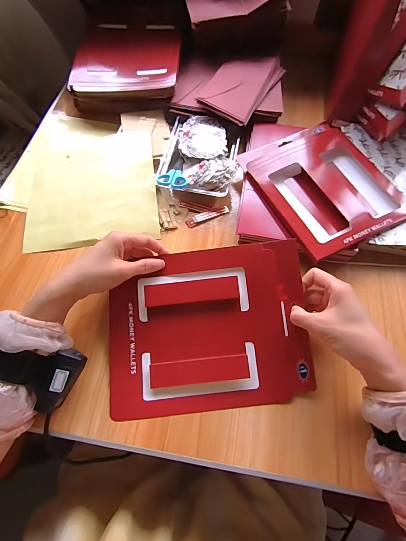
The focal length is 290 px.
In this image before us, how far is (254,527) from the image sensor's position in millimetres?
436

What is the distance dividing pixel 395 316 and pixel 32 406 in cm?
48.6

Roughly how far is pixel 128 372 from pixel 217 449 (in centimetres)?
14.2

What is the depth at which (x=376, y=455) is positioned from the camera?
31.1 centimetres

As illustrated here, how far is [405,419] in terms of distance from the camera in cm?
28.1

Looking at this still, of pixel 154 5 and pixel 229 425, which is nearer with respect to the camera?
pixel 229 425

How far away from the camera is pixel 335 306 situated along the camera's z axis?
32.9cm

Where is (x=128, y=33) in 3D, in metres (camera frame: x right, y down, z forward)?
(-0.151, -0.482, 0.591)

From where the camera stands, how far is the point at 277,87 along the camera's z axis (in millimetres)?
566

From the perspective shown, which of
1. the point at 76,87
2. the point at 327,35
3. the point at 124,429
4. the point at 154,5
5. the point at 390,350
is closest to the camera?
the point at 390,350

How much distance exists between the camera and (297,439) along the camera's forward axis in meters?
0.347

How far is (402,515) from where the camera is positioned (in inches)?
11.29

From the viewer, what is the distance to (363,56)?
486 millimetres

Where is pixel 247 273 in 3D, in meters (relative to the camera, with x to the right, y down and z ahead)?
(0.060, 0.003, 0.386)

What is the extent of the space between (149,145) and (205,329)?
0.343 metres

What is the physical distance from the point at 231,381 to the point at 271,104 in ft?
1.635

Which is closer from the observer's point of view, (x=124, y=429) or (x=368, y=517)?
(x=124, y=429)

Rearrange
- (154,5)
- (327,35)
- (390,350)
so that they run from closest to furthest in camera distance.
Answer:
(390,350), (327,35), (154,5)

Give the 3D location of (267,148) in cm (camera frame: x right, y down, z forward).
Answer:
(11.5, -21.7, 51.6)

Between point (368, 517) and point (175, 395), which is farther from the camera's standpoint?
point (368, 517)

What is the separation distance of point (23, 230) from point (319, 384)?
0.497 metres

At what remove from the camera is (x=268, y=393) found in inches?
14.29

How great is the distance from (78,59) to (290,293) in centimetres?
61.0
